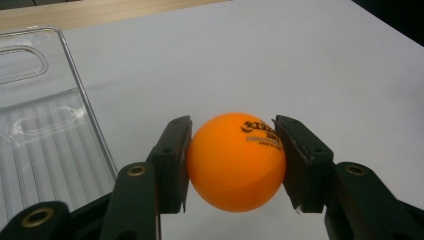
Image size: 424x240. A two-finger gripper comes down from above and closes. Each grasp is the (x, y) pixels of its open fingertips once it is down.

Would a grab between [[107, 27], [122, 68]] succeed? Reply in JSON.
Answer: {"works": false, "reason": "misses"}

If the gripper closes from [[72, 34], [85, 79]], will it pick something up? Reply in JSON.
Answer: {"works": false, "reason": "slips"}

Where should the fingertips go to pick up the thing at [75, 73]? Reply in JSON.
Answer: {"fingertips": [[50, 57], [84, 54]]}

